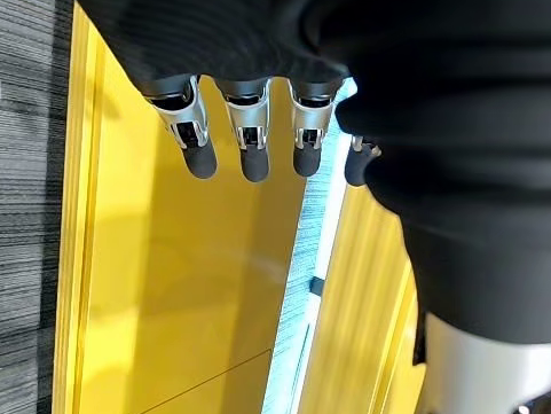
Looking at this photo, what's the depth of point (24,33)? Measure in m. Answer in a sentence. In camera coordinates, point (24,33) has a depth of 0.372m.
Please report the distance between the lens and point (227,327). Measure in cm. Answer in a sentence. The z-distance from the camera to point (227,327) is 50.1cm.
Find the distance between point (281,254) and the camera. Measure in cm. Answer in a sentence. Looking through the camera, point (281,254) is about 58.8cm away.
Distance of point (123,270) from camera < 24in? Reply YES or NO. YES.
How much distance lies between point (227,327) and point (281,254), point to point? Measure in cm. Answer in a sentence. The actual distance between point (227,327) and point (281,254) is close to 15.2cm.
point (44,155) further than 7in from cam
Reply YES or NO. YES.
